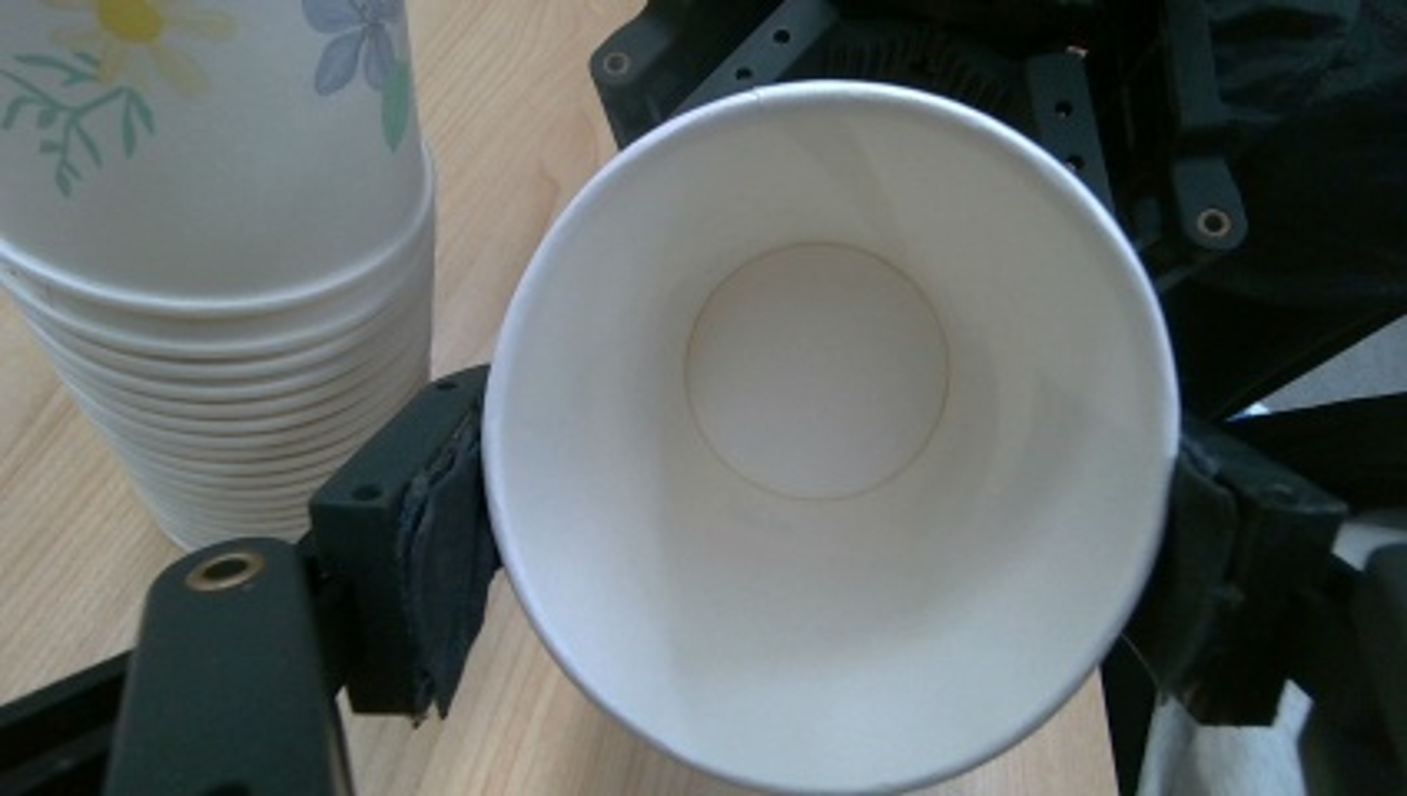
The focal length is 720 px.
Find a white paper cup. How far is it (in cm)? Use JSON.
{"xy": [834, 406], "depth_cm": 12.5}
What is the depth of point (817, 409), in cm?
12.6
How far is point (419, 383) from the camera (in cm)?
17.2
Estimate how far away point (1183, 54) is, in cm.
12.6
